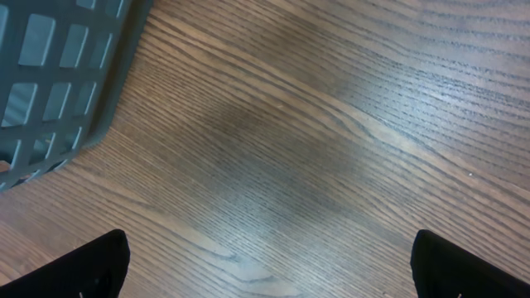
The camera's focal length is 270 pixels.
Compute the x-y correction (gripper frame, no approach) needed to point the gripper at the grey plastic basket @ (41, 86). (Unit: cm) Return JSON. Count right and down as positive.
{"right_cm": -12.6, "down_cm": -3.8}
What's the approach-axis offset to the grey plastic basket @ (41, 86) from the fingertips? (Unit: cm) Return JSON.
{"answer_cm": 7.9}
